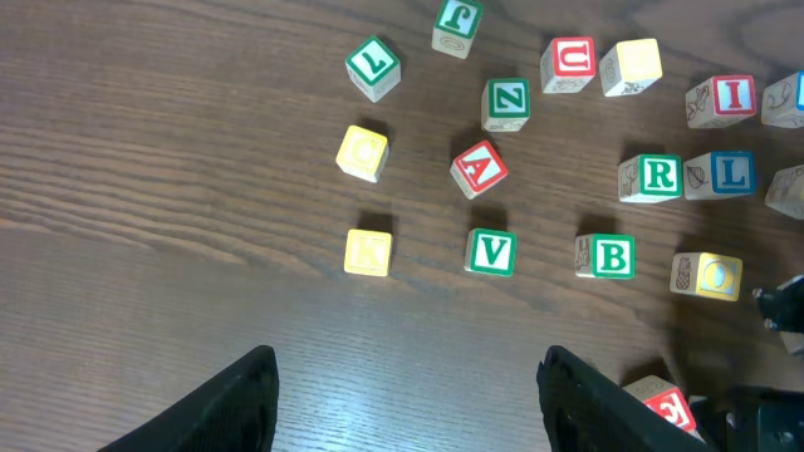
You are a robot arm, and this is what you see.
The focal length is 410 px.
Input: Suppose the small wooden cube near x=632, y=62 is rotated so it points at the yellow cube near x=364, y=151. Does it then point right or left in the camera's view?
Output: Left.
Input: When the red-lettered cube near x=479, y=170 is pulled away from the small wooden cube near x=632, y=62, which side of the red-lettered cube near x=479, y=170 goes first, left or right?
Output: Left.
